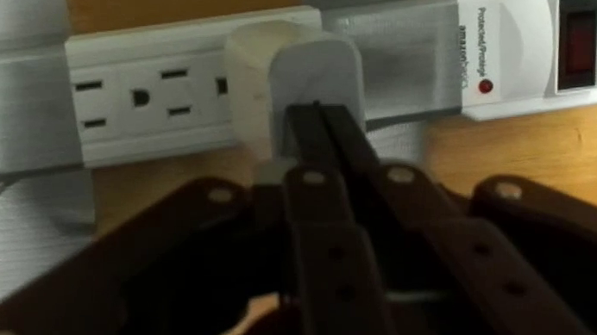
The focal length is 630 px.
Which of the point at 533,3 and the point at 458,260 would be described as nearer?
the point at 458,260

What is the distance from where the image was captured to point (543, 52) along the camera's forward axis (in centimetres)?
22.8

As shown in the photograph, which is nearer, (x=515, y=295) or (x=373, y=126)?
(x=515, y=295)

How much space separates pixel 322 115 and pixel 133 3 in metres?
0.10

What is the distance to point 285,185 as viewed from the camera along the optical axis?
0.13 m

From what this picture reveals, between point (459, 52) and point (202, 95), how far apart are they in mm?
89

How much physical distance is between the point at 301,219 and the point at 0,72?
13.6 cm

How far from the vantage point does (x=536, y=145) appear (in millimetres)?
277

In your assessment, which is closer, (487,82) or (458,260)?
(458,260)

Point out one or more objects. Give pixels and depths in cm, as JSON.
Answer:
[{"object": "adapter", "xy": [153, 104], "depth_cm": 21.0}]

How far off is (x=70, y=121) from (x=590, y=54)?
18.1 cm

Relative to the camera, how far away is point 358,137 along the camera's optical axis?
0.513 ft

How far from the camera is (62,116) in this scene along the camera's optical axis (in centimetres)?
20.4

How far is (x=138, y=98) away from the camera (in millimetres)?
209

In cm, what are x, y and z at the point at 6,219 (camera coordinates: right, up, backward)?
(-11.3, -2.0, -23.6)

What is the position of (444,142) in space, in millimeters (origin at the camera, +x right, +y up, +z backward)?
(58, 11, -267)

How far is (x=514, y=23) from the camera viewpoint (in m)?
0.22

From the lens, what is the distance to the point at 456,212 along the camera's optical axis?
0.12 m
